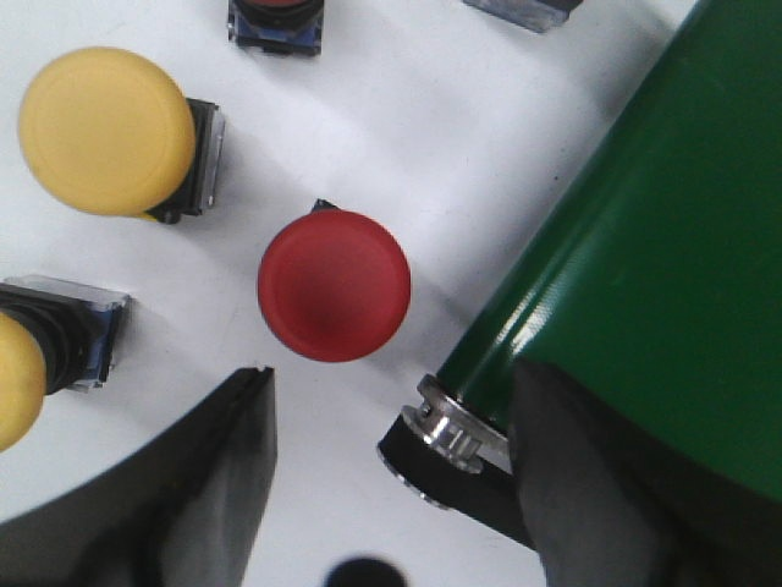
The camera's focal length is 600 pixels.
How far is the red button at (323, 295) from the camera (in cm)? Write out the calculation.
Real span ≈ 3.7 cm
Edges: (280, 339), (387, 232)
Span in the image = √((387 − 280)² + (339 − 232)²) = 151 px
Distance = focal length × real span ÷ span in the image = 600 × 3.7 ÷ 151 = 14.7 cm
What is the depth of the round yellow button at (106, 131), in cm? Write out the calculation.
Real span ≈ 3.7 cm
Edges: (106, 48), (106, 214)
Span in the image = 214 − 48 = 166 px
Distance = focal length × real span ÷ span in the image = 600 × 3.7 ÷ 166 = 13.4 cm
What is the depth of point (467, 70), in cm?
22.2
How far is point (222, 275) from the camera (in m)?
0.217
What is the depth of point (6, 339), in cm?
14.0
